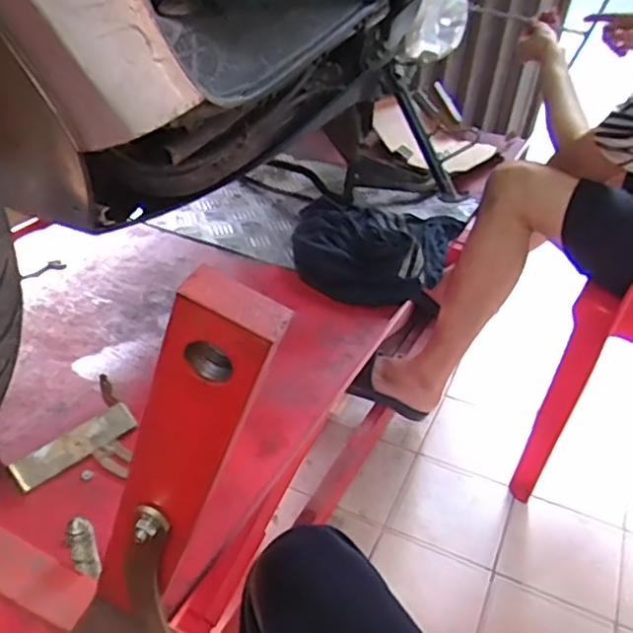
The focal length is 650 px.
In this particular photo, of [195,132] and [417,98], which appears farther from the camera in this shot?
[417,98]

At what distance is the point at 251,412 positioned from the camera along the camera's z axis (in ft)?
2.36

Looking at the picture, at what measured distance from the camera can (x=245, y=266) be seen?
1016mm

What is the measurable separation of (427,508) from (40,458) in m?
0.85

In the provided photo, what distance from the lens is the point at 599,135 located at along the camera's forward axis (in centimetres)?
101.6

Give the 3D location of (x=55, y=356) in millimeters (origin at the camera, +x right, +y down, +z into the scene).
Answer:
(-317, 49, 797)

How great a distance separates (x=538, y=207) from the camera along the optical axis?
1.13 metres

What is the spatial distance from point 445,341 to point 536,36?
0.61m

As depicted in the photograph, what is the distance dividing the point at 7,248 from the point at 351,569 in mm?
384

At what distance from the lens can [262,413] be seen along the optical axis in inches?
28.43

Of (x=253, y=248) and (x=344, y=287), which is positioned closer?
(x=344, y=287)

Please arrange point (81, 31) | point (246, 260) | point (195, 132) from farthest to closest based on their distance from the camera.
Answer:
point (246, 260) → point (195, 132) → point (81, 31)

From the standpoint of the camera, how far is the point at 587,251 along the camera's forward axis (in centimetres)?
110.4

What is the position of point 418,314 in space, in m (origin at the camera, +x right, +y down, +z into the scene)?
(0.265, -0.006, 1.703)

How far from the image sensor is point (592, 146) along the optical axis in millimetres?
1033

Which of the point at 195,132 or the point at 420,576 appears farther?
the point at 420,576

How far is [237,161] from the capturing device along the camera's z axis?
0.71m

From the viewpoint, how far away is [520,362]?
149.1cm

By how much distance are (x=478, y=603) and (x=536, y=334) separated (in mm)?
618

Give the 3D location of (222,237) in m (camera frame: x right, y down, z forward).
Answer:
(-0.155, -0.130, 1.075)

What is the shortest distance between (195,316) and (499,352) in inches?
55.39

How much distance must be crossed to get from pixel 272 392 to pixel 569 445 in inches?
43.22

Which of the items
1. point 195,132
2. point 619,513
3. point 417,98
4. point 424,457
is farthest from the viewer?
point 619,513
